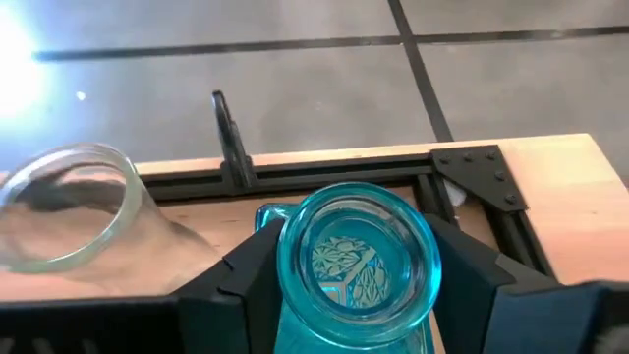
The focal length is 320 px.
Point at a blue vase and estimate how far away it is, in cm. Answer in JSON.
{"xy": [359, 262], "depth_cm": 9.6}
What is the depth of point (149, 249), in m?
0.244
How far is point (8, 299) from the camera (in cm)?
22.4
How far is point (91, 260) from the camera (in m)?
0.103
